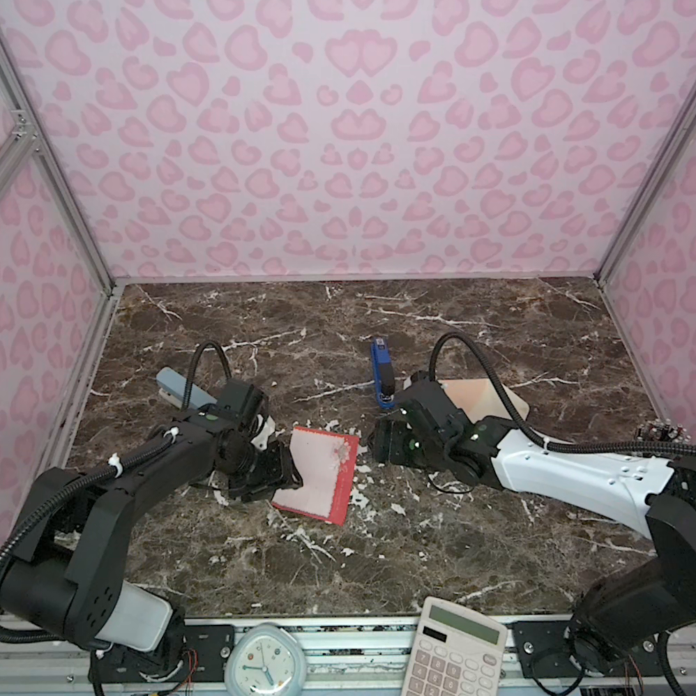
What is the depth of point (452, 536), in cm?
85.5
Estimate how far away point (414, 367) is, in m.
1.067
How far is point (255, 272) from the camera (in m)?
1.259
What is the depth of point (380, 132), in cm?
99.9
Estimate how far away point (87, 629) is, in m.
0.447
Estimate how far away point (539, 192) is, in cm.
109.9
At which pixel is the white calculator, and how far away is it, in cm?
(455, 663), 72.1 cm
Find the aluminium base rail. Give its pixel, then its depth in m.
(353, 655), 0.755 m
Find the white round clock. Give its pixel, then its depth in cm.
(266, 667), 71.3 cm
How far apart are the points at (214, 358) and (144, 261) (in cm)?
32.8
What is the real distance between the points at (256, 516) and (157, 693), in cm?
27.0
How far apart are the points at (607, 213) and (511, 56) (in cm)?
43.9
